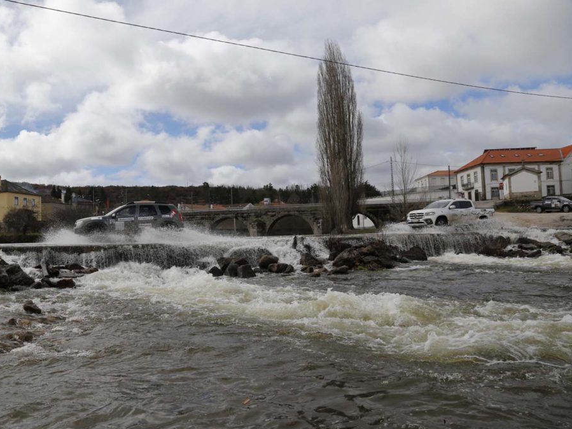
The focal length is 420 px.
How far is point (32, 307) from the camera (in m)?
7.98
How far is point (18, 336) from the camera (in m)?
5.91
